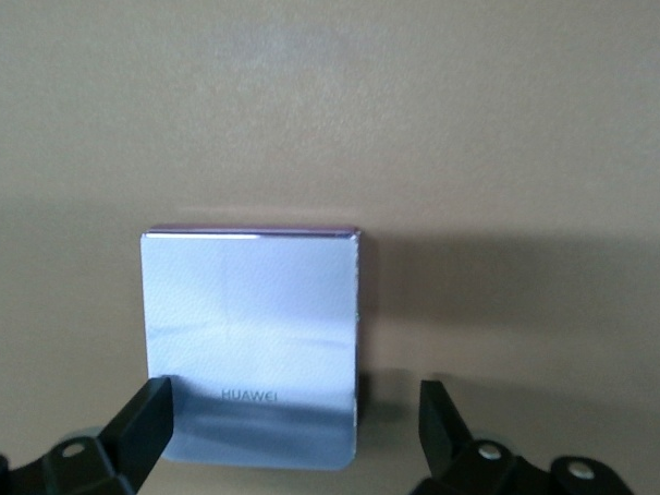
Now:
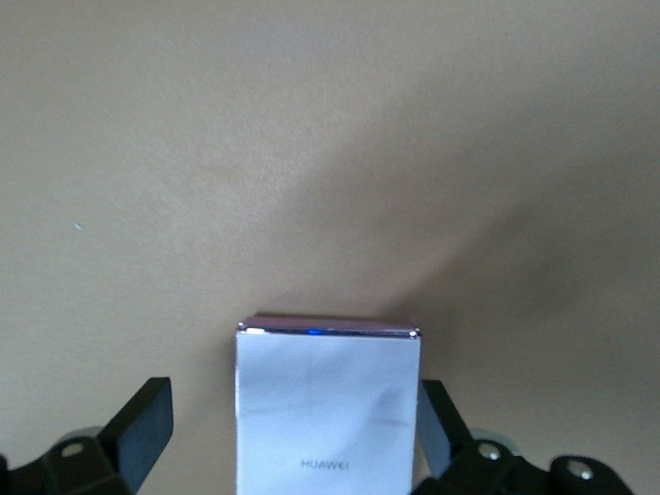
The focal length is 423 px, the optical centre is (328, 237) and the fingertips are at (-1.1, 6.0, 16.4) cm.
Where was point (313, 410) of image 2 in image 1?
[231, 328]
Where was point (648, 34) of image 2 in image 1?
out of view
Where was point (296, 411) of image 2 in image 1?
[212, 330]
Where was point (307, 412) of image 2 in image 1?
[225, 331]
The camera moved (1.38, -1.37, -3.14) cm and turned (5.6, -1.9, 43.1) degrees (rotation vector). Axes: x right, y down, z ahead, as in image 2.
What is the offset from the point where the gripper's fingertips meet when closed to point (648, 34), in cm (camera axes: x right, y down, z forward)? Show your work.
In image 1: out of view, so can't triangulate
Depth: about 16.2 cm
Right of the camera: about 12.4 cm
Down from the camera: about -7.9 cm
Offset = (right, down, depth) - fingertips = (12.4, -7.9, 16.2) - (-1.1, 6.0, 16.4) = (13.5, -13.9, -0.2) cm
Between the fingers? no
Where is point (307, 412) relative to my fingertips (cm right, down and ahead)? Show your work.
In image 1: (225, 331)
Lens distortion: small
Without the rotation = (225, 331) rotated by (-5.6, 1.9, -43.1) degrees = (345, 413)
Disparity in x = 345 - 307 = 38 px
Pixels from centre = 345 - 328 = 17 px
Depth = (focal length * move right - pixels from centre * move ahead) / disparity = (423 * 1.38 - 17 * (-3.14)) / 38 = (583.74 - (-53.38)) / 38 = 637.12 / 38 = 16.8 cm
Right of the camera = (x - centre x) * depth / focal length = (307 - 328) * 16.8 / 423 = -0.8 cm
Down from the camera = (y - centre y) * depth / focal length = (412 - 237) * 16.8 / 423 = 7.0 cm
Offset = (right, down, depth) - fingertips = (-0.8, 7.0, 16.8) - (-1.1, 6.0, 16.4) = (0.3, 1.0, 0.4) cm
Between the fingers? maybe
